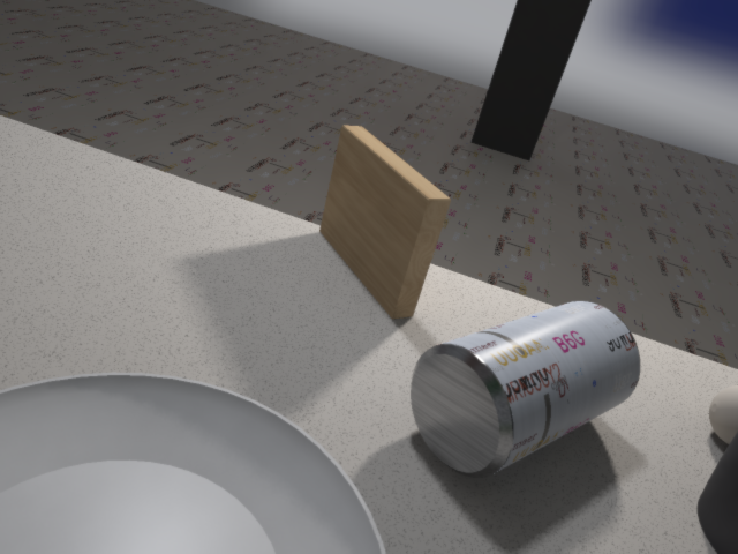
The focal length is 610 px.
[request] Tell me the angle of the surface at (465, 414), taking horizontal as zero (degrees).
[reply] 90
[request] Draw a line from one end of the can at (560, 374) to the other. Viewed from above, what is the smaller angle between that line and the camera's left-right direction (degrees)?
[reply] 37
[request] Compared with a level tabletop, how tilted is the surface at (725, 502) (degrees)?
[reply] 85
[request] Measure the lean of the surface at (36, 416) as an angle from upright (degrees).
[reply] 64
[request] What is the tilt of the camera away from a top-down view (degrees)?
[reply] 60
